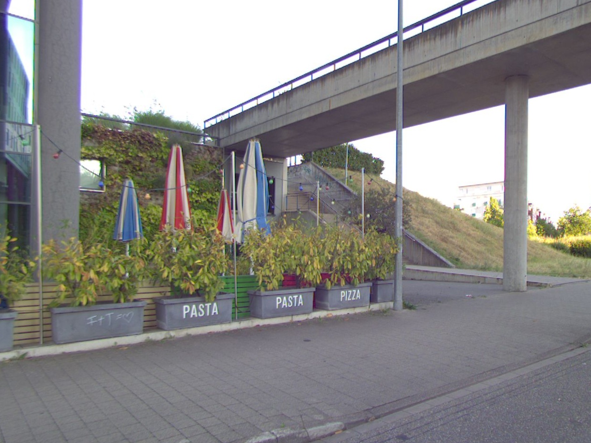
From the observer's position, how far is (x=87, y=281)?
252 inches

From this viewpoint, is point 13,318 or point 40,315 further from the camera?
point 40,315

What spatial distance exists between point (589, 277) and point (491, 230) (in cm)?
1403

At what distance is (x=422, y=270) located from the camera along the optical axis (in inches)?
649

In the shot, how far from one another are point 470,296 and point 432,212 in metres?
17.5

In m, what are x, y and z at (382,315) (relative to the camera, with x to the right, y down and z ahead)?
(1.54, 1.59, 8.06)

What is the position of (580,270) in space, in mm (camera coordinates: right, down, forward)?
(11016, 1813, 16972)

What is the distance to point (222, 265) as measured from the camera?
6.96 m

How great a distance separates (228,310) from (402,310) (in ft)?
11.0

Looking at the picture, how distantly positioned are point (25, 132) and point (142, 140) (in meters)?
14.6

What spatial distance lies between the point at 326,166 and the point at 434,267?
38.2 feet

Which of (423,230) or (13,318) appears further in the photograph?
(423,230)

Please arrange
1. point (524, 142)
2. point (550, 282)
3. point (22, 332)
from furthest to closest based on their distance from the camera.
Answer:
point (550, 282) > point (524, 142) > point (22, 332)

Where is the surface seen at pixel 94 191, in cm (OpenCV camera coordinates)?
(-767, -110, 1936)

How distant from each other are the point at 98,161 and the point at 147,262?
48.2ft

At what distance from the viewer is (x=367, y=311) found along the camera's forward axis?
8.34 meters

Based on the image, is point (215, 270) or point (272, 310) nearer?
point (215, 270)

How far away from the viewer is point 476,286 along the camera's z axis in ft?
41.9

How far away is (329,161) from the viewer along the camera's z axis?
28.6 m

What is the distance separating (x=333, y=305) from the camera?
811 centimetres

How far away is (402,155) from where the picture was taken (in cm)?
882

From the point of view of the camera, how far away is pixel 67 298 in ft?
20.8

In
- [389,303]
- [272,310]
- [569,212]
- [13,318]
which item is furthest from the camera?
[569,212]
